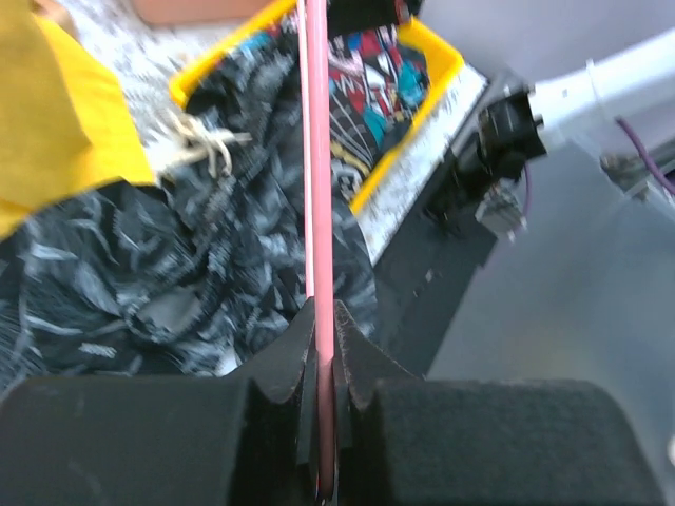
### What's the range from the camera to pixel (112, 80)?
~475 millimeters

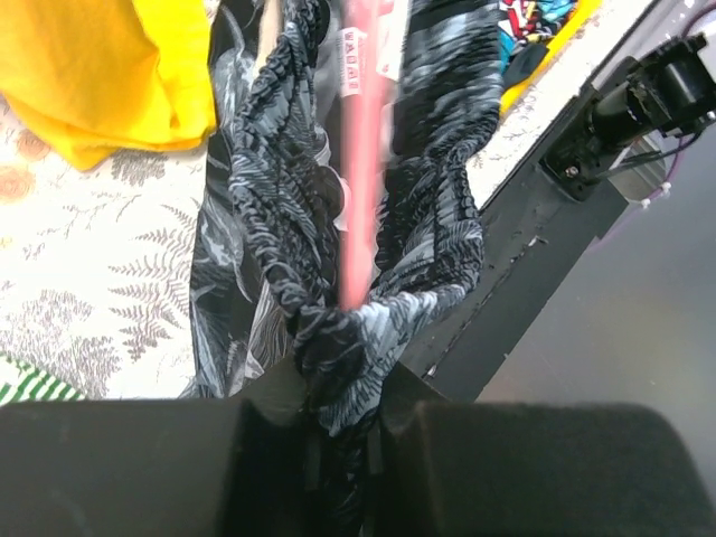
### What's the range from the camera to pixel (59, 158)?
~390 millimeters

